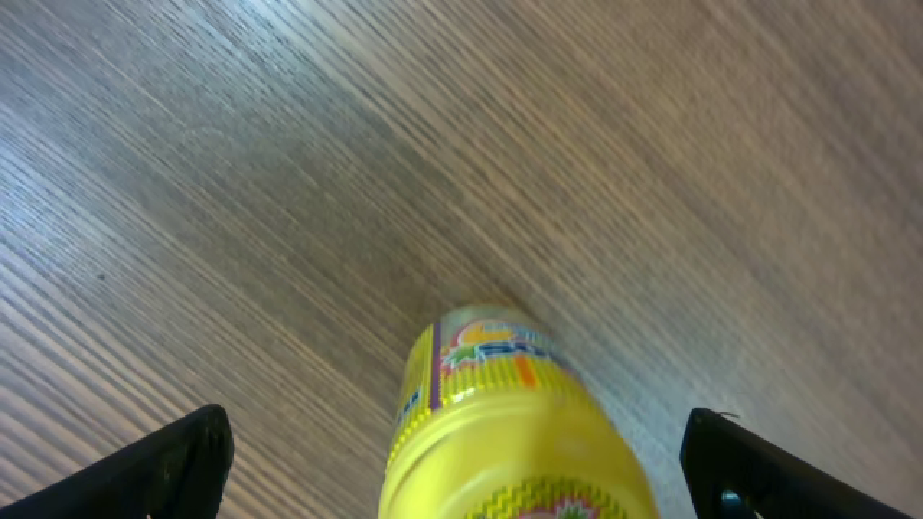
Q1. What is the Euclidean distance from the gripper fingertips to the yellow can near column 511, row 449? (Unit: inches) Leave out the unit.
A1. 0.5

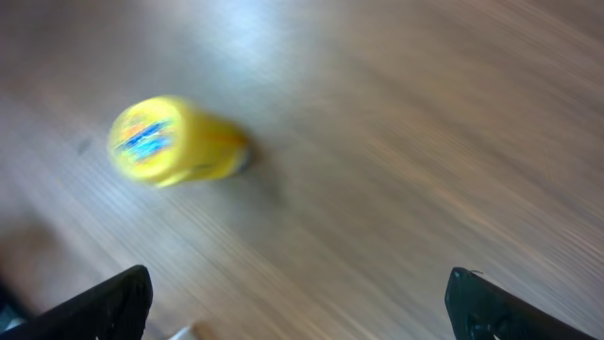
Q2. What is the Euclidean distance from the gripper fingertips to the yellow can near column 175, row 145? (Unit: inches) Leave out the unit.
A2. 4.9

